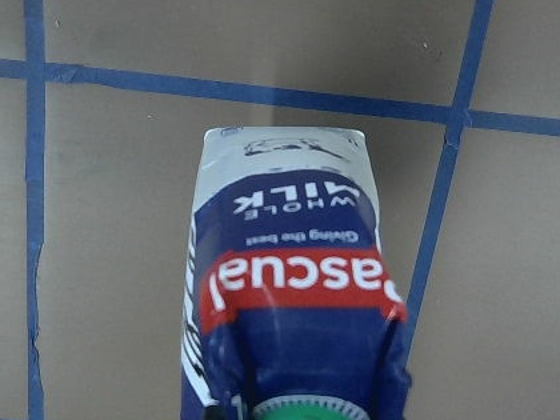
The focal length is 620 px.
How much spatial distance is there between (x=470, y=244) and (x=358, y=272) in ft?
0.846

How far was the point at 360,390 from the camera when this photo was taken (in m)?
0.138

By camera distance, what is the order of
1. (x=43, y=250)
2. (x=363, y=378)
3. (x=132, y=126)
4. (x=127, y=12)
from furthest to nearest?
(x=43, y=250) → (x=132, y=126) → (x=127, y=12) → (x=363, y=378)

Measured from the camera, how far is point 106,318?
0.386 metres

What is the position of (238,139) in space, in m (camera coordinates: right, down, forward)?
(-0.016, -0.027, 0.236)

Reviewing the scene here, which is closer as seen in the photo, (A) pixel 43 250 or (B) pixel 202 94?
(B) pixel 202 94

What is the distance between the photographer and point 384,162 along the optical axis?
1.192ft

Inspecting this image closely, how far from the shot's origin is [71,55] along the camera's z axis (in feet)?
1.079

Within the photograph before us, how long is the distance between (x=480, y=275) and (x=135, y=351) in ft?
0.743

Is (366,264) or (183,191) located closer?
(366,264)

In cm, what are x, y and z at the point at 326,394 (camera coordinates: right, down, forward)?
(1.0, 4.1, 13.6)

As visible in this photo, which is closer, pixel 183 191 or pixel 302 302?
pixel 302 302

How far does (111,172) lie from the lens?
0.353m

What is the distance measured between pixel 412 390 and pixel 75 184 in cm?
25.9

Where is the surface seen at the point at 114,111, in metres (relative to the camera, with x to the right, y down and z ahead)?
(-0.092, -0.055, 0.341)

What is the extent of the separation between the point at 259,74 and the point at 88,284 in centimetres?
16.6

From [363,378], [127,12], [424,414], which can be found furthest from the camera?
[424,414]

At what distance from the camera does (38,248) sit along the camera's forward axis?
36.7cm

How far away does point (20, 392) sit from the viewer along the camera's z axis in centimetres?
40.1

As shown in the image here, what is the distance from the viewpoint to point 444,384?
423mm

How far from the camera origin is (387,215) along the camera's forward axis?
375mm

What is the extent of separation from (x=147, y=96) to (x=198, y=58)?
0.035m

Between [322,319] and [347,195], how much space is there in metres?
0.048
